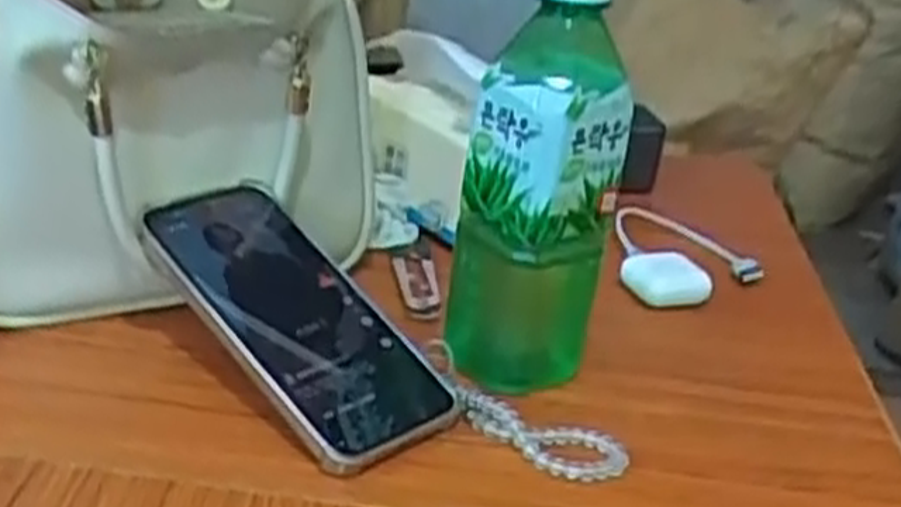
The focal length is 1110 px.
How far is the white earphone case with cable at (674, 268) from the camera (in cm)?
69.8
